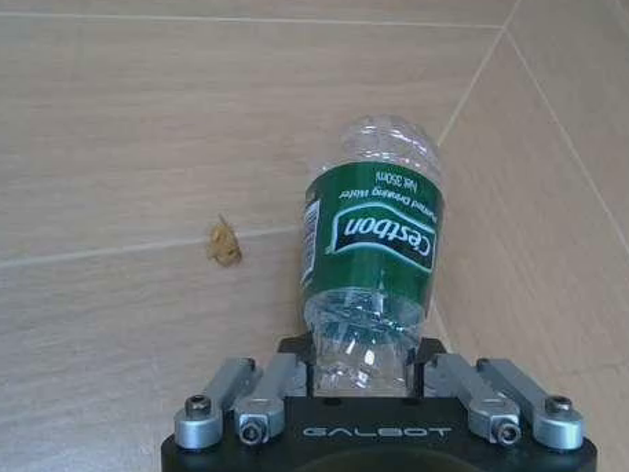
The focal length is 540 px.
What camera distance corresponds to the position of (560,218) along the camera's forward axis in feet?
1.03

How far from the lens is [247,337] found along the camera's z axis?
234 millimetres

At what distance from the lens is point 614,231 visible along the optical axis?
320 millimetres

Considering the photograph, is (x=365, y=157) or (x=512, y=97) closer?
(x=365, y=157)

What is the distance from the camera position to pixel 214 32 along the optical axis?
1.004 feet

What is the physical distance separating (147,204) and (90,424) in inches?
3.80

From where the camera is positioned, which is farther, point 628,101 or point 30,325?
point 628,101

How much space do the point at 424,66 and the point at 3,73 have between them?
0.24m

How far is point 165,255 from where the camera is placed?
241 mm

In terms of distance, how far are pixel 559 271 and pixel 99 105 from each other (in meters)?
0.26

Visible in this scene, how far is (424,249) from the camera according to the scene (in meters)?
0.19

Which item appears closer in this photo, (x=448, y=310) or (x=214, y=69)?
(x=448, y=310)

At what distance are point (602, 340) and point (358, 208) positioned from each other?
0.18 metres

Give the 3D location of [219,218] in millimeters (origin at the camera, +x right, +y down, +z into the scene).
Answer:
(-44, -8, 255)

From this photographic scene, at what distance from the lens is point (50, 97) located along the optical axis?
0.854ft

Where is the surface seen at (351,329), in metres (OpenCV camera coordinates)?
(0.012, 0.031, 0.179)

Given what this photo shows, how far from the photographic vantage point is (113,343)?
21.9cm
